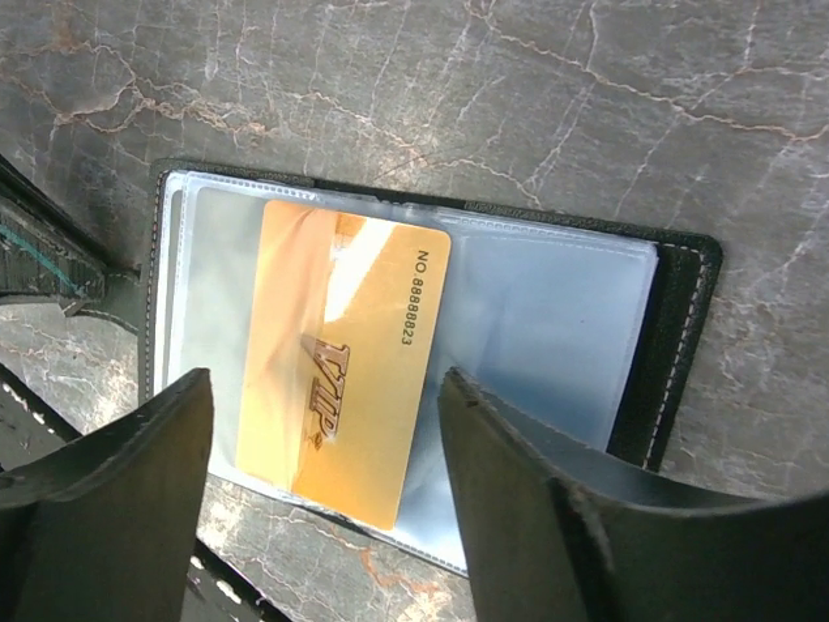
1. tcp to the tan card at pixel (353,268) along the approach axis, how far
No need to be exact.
23 mm
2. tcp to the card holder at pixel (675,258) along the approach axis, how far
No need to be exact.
9 mm
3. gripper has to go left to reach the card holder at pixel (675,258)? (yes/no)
No
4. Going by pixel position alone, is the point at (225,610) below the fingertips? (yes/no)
Yes
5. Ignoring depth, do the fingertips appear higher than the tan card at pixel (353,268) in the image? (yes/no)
No
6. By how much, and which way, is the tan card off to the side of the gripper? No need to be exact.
Right by 7 mm
